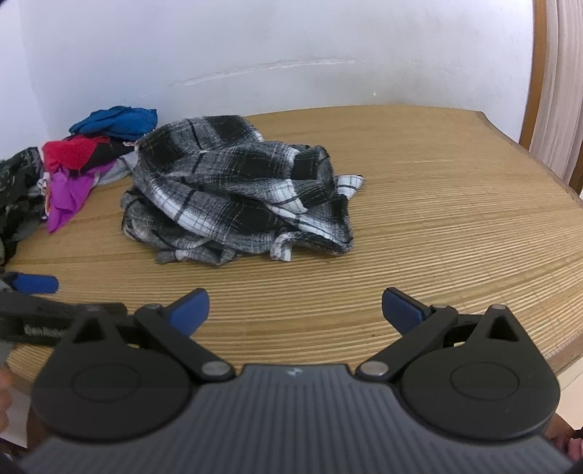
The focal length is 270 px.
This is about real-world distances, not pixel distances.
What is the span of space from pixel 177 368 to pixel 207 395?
0.01m

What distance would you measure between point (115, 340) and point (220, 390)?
0.04 metres

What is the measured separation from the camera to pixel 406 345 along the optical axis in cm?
7.0

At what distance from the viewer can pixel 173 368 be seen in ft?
0.19

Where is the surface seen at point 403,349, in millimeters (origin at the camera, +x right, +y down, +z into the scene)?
(30, 28, 69)

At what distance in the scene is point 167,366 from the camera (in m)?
0.06

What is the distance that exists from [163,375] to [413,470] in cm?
5.7

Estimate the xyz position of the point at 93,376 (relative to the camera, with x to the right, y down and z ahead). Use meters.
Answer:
(-0.051, 0.031, 0.048)

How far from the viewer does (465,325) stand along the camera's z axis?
0.08 metres

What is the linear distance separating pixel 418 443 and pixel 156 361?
0.06 m

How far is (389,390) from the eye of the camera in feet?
0.17

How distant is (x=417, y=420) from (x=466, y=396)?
0.01m

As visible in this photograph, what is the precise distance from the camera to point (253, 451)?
37mm

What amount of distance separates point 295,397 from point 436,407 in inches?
1.21

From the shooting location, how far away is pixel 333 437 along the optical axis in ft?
0.13

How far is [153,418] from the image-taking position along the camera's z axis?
42 mm

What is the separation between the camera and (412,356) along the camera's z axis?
65 millimetres

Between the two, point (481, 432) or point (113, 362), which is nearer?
point (481, 432)

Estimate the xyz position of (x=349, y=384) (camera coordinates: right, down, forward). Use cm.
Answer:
(1.2, 3.0, 5.5)
